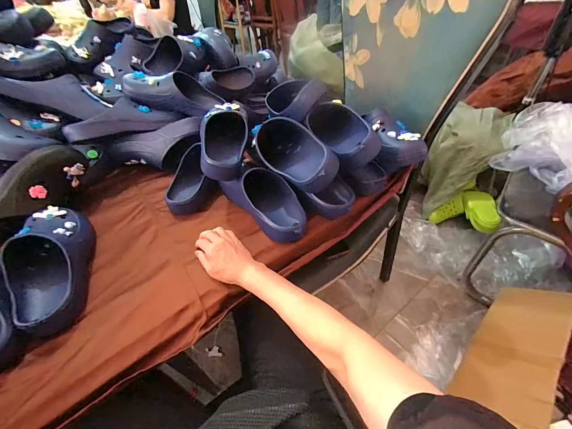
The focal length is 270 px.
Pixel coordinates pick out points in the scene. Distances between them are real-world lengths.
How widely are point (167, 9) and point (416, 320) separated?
7.518ft

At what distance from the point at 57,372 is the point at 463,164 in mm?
1403

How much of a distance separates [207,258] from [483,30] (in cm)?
67.3

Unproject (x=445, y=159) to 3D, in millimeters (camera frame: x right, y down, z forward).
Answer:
(699, -240, 1187)

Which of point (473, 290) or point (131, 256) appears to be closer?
point (131, 256)

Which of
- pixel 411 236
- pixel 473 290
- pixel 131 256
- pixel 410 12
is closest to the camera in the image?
pixel 131 256

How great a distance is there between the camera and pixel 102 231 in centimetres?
58.7

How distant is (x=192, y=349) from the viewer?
3.221 feet

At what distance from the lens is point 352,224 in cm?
60.2

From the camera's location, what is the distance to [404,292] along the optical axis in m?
1.079

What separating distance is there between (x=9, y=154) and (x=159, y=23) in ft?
4.431

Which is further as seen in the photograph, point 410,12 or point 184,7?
point 184,7

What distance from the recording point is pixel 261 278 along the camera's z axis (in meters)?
0.439

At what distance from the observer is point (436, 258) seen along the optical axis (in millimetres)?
1118

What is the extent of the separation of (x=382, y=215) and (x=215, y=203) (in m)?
0.486

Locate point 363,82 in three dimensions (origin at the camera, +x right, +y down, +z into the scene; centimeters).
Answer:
(22.3, -38.1, 78.4)

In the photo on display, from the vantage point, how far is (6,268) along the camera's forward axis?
477 mm

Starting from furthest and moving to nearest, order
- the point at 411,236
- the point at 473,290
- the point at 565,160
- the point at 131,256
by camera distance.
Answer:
the point at 411,236 → the point at 473,290 → the point at 565,160 → the point at 131,256

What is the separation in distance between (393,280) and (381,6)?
3.007ft

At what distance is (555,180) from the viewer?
0.771m

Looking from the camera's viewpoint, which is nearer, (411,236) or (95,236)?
(95,236)

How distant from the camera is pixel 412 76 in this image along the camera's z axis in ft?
2.138

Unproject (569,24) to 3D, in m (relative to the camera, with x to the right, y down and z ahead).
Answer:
(0.995, -0.667, 0.953)
